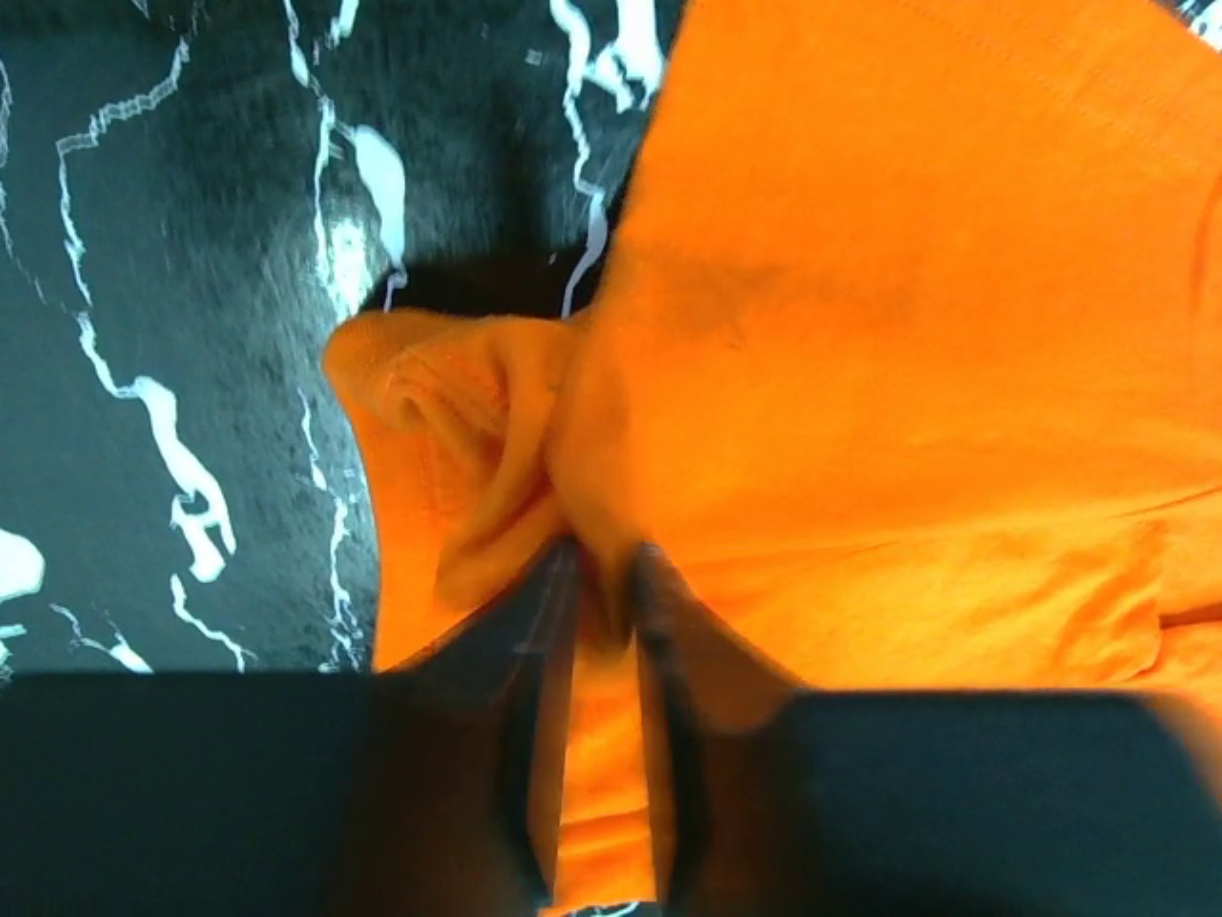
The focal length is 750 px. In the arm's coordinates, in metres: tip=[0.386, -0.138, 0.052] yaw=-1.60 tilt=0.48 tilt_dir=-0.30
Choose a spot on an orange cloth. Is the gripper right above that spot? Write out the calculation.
Orange cloth: pixel (888, 371)
Where the gripper would land: (604, 562)
Offset right in the image ~ 0.065 m
Offset up in the image ~ 0.032 m
Image right, in the arm's axes = (cos(yaw), sin(yaw)) = (cos(-1.60), sin(-1.60)) = (-0.029, -1.000)
Image up, in the arm's axes = (-sin(yaw), cos(yaw)) = (1.000, -0.029)
Move = offset right * image right + offset up * image up = 0.065 * (-0.029, -1.000) + 0.032 * (1.000, -0.029) = (0.030, -0.066) m
New position = tip + move = (0.386, -0.138) + (0.030, -0.066) = (0.416, -0.204) m
Length of the move = sqrt(0.030**2 + (-0.066)**2) = 0.072 m
Lined up (within 0.02 m)? 0.072 >= 0.02, so no
